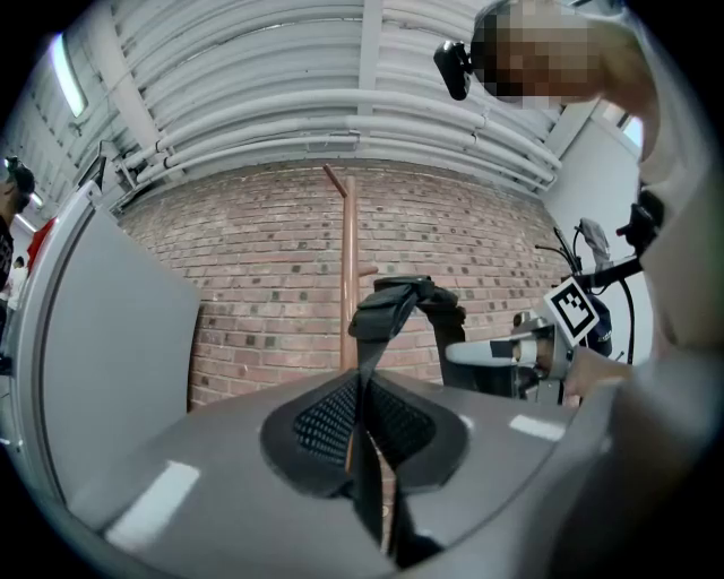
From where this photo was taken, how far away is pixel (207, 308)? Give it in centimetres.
57.3

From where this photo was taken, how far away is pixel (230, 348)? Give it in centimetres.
52.6

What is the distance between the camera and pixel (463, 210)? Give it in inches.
35.0

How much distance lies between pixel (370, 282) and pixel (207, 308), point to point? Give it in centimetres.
69.9

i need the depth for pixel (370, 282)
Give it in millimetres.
661

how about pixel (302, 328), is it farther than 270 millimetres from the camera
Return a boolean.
true

